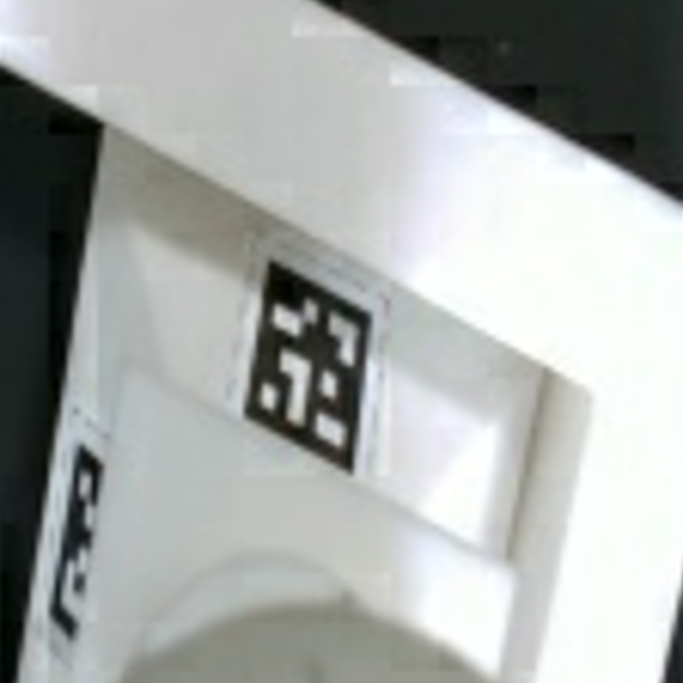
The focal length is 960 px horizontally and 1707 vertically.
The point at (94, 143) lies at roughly 18.2 cm from the camera.
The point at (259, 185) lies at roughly 15.6 cm from the camera.
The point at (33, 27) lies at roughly 15.1 cm from the camera.
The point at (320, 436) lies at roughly 16.9 cm from the camera.
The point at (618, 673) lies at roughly 16.9 cm from the camera.
